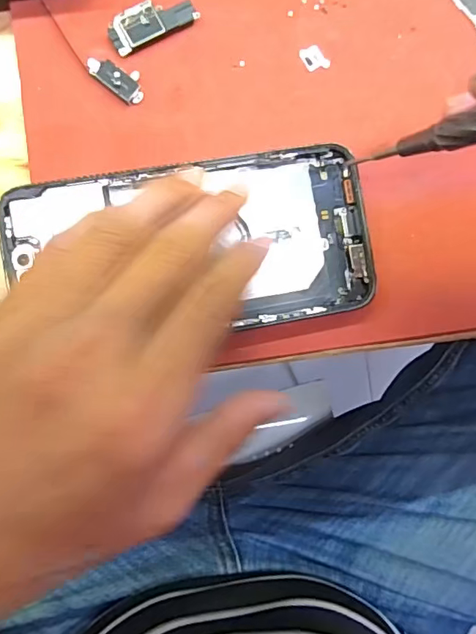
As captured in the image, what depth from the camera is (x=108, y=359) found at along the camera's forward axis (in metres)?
0.134

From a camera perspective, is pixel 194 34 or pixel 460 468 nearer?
pixel 194 34

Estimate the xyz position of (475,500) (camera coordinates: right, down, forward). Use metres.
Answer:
(0.181, 0.139, 0.393)

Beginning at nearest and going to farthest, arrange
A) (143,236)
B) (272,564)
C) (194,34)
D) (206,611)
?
1. (143,236)
2. (194,34)
3. (206,611)
4. (272,564)

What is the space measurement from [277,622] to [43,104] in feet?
1.106

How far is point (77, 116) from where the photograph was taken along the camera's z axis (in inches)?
8.30

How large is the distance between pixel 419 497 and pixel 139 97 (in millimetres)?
361

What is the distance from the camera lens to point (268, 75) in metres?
0.220

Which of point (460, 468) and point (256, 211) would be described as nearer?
point (256, 211)

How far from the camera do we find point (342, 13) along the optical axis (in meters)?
0.222

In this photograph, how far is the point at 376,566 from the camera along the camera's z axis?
1.304 feet

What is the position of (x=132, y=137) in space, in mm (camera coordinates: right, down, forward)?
(-49, -83, 216)

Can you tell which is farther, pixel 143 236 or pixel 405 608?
pixel 405 608

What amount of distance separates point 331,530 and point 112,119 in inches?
13.51

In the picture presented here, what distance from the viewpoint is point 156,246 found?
6.08 inches

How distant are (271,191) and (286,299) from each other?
5.0 cm

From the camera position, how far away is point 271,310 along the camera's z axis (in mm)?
224

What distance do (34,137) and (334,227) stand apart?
0.144 m

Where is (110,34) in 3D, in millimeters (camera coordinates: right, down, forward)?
(-57, -127, 206)

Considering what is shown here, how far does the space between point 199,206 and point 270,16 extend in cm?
11.7

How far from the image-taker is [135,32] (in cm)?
20.7

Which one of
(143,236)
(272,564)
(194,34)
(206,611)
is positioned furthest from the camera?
(272,564)

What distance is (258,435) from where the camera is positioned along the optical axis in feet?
1.790
